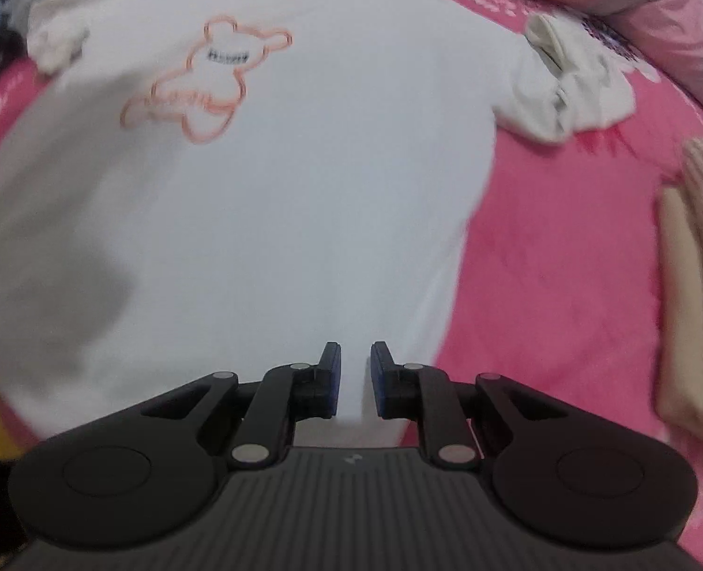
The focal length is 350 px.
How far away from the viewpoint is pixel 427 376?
0.316ft

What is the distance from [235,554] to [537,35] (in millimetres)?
423

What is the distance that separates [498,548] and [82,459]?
7.4 centimetres

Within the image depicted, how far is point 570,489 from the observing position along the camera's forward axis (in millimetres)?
44

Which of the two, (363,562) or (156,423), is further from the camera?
(156,423)

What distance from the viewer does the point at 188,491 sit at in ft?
0.151

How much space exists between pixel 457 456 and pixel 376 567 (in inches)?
1.12

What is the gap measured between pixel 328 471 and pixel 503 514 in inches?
1.21

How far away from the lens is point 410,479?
0.053 meters

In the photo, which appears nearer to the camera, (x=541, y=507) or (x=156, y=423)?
(x=541, y=507)

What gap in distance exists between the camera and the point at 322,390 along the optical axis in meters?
0.097

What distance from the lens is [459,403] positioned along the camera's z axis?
7.9cm

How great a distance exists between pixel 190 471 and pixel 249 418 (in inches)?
0.86

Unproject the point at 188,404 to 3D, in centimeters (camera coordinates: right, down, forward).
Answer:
(-4.2, 3.0, 8.0)

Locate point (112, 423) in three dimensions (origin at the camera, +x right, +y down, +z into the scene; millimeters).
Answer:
(-53, 30, 60)

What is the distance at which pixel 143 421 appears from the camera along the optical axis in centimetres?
6.3

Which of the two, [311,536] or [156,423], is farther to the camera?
[156,423]

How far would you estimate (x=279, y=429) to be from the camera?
6.8cm

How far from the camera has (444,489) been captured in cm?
5.0

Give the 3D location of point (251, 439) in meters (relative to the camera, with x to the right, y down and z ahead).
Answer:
(-0.020, 0.031, 0.064)

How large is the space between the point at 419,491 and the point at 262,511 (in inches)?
1.00
